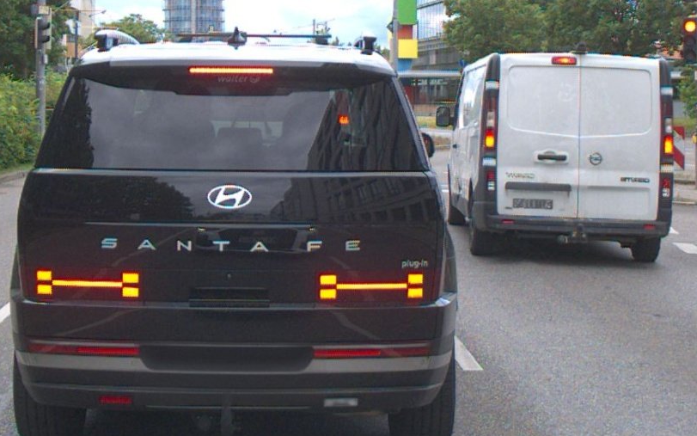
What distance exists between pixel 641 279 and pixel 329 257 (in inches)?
290

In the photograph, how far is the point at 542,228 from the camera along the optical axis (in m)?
13.1

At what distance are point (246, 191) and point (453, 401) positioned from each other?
4.16ft

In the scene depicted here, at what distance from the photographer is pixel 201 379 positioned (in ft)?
17.0

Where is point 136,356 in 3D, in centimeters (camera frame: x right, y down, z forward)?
(-79, 49, 517)

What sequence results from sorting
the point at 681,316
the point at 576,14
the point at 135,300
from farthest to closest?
the point at 576,14 → the point at 681,316 → the point at 135,300

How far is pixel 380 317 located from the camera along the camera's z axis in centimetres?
522

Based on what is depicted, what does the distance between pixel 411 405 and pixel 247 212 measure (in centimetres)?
92

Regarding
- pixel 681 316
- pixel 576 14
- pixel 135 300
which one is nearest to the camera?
pixel 135 300

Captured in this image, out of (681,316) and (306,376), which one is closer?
(306,376)

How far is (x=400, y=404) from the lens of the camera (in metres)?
5.20

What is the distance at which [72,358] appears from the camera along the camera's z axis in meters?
5.13

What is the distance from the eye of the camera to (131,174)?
5142mm

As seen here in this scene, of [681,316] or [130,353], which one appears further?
[681,316]

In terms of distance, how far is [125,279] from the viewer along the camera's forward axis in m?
5.16

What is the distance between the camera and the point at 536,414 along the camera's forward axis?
22.8 ft

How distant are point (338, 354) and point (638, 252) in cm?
922

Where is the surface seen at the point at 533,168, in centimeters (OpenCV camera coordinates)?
(173, -44, 1313)

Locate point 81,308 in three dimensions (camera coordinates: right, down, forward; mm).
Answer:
(-1002, 322, 5205)

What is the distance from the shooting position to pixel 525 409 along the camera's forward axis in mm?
7003

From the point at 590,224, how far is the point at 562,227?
263 mm

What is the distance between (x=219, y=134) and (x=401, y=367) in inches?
87.9

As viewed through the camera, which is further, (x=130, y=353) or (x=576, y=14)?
(x=576, y=14)
